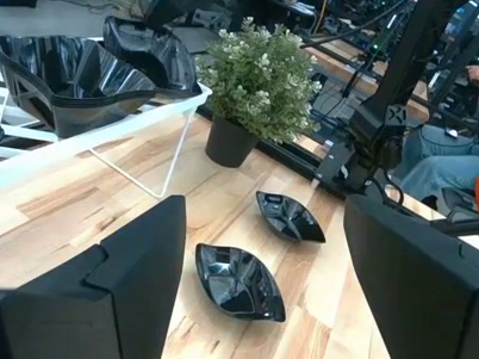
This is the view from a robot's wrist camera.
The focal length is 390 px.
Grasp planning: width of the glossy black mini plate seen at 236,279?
That'd be about 8.3 cm.
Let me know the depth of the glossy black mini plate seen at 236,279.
Around 38.8 cm.
